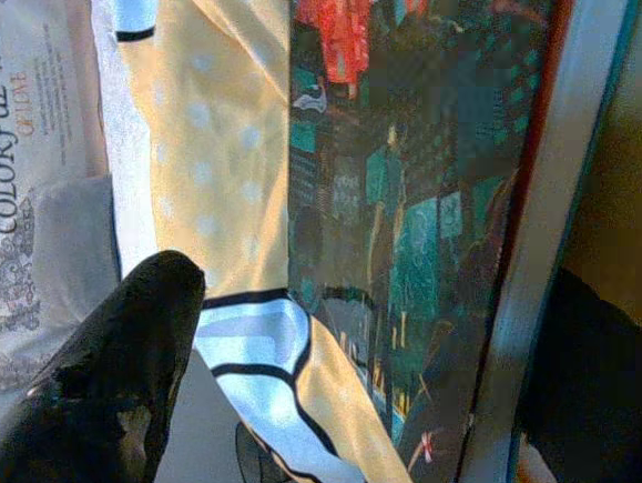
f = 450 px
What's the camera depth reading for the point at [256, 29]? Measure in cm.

About 17.9 cm.

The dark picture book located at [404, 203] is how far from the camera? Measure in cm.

Somewhere near 9.8 cm.

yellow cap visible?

no

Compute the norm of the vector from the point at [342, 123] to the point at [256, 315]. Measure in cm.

roughly 11.4 cm

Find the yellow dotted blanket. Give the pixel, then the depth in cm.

[223, 123], 19.8 cm

